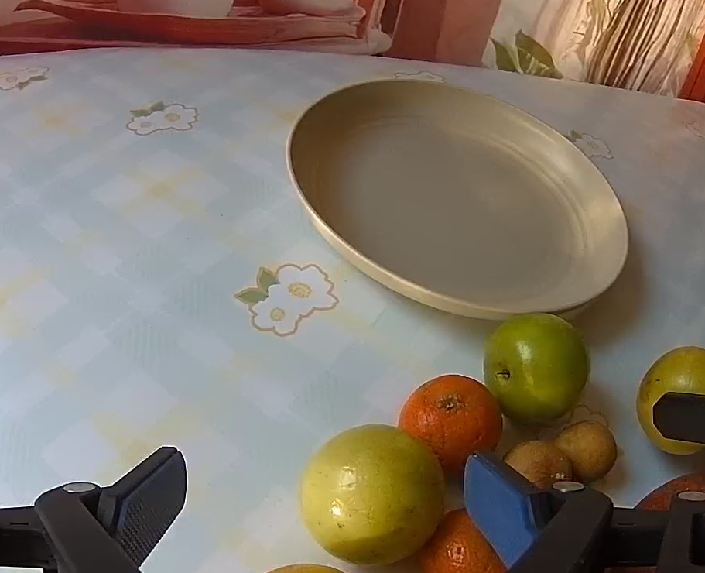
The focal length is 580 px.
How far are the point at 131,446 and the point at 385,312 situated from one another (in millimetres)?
129

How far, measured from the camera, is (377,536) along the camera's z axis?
0.165 meters

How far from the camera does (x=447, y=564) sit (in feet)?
0.567

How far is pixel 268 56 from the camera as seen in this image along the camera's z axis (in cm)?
42.4

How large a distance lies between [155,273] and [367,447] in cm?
14.1

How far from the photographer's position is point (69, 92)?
355 mm

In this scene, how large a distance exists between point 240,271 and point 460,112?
0.641ft

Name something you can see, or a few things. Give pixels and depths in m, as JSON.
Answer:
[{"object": "orange", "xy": [458, 560], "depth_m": 0.171}, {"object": "yellow-green fruit", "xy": [371, 492], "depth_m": 0.167}]

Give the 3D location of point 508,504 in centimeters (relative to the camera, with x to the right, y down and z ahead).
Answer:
(3.3, 4.5, 11.2)

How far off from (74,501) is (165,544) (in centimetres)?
10.9

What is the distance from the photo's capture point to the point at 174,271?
265mm

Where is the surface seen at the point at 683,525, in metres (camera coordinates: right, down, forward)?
(0.056, 0.039, 0.079)

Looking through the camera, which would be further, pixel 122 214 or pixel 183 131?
pixel 183 131

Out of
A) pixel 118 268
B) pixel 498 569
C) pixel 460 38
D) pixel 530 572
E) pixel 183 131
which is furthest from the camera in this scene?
pixel 460 38

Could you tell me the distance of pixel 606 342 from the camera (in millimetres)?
282

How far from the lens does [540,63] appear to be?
620 mm

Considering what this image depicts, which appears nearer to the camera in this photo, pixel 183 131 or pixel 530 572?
pixel 530 572

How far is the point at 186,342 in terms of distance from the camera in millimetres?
241
